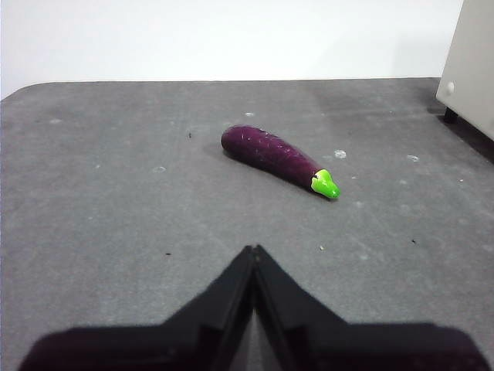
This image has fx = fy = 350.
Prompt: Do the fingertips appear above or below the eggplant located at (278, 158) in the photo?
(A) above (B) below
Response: B

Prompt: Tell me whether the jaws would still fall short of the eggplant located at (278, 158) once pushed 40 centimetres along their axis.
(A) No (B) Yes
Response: A

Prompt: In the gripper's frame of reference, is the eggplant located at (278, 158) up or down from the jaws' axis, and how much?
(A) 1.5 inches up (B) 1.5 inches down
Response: B

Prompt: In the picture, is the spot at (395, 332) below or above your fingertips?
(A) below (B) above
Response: A

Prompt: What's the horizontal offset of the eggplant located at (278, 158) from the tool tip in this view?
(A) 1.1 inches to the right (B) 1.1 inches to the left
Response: A

